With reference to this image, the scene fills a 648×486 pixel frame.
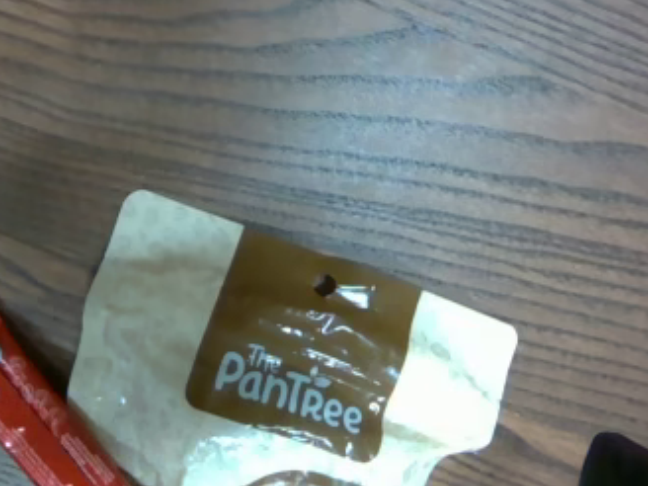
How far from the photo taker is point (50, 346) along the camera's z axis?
228mm

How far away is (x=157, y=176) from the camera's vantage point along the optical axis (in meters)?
0.225

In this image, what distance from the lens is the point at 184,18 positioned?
0.218 metres

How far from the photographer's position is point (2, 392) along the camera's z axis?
0.215m

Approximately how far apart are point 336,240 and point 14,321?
0.404ft

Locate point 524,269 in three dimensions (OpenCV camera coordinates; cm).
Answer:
(7.3, 1.0, 25.3)

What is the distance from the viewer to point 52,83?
0.214 meters

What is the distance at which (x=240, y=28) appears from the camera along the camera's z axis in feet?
0.726

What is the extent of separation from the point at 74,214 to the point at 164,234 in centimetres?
3.4

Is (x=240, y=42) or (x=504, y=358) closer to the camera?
(x=240, y=42)

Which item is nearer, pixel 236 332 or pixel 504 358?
pixel 236 332

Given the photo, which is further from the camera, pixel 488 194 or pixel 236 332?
pixel 488 194

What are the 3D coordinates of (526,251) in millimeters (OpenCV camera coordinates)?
(74, 3, 252)

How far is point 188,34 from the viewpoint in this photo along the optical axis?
219 millimetres

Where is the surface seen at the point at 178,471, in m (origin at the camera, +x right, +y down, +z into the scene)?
(-0.051, 0.080, 0.220)

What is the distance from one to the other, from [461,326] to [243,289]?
0.270 ft

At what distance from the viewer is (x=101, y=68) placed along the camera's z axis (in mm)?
216

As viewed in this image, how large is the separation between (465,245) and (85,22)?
15.8 centimetres

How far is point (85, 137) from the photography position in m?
0.218

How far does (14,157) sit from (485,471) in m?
0.216
